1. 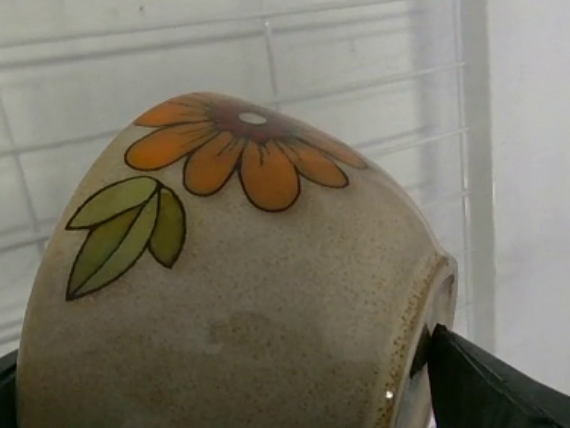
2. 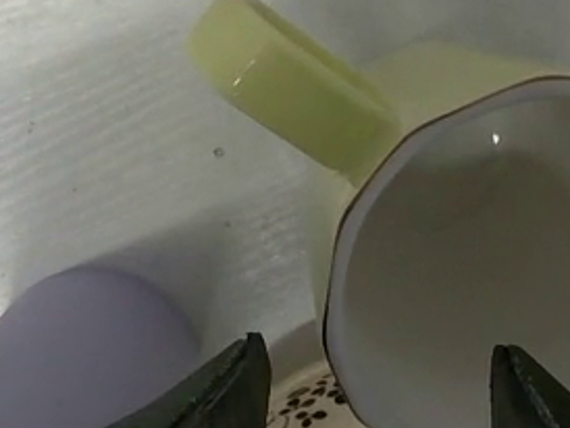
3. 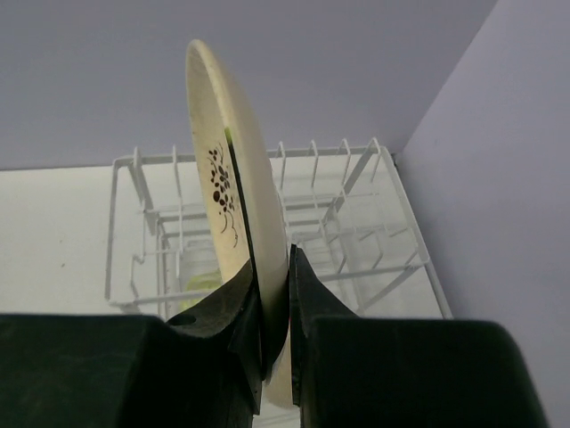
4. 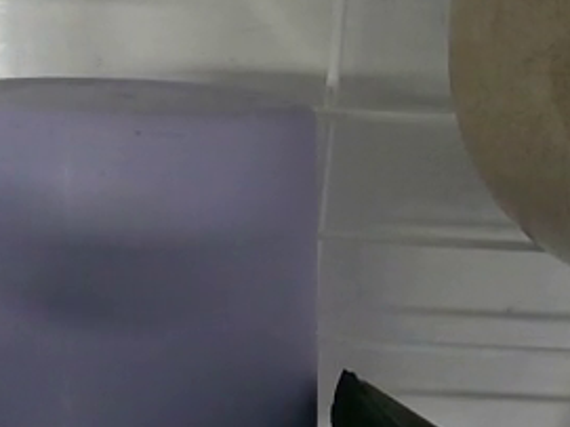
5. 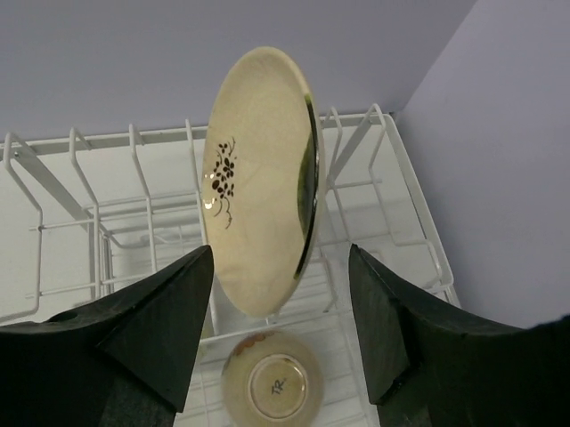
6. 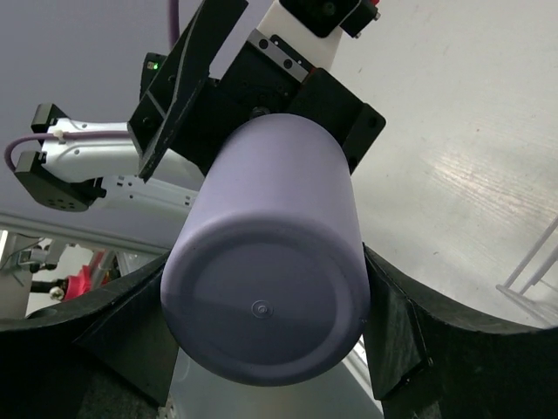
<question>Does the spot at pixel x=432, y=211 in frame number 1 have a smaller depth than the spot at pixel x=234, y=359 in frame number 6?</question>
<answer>No</answer>
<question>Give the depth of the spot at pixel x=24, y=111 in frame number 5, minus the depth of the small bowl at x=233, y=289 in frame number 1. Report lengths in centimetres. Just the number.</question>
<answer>34.6</answer>
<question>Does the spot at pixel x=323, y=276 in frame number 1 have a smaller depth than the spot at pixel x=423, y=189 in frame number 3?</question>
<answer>Yes</answer>
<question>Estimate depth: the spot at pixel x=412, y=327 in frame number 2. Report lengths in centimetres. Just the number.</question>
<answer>18.2</answer>
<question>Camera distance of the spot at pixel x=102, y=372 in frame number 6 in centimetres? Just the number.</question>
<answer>7.1</answer>
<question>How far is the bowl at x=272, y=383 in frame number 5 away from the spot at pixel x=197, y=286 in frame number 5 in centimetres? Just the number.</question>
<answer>25.2</answer>
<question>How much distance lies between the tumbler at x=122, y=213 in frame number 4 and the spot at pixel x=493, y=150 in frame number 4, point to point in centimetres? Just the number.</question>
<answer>8.0</answer>
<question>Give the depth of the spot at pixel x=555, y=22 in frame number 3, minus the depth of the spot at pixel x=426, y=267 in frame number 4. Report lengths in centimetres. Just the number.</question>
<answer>17.0</answer>
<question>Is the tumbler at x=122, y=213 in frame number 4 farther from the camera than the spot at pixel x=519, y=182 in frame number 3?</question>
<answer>No</answer>
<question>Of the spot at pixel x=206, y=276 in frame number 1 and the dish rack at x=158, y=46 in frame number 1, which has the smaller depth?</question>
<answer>spot at pixel x=206, y=276 in frame number 1</answer>
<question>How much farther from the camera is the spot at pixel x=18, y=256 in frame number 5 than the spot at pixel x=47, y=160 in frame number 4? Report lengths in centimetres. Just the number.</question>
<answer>33.2</answer>
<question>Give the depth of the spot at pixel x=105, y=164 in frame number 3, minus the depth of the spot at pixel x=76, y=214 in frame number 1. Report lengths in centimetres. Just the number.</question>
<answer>52.5</answer>
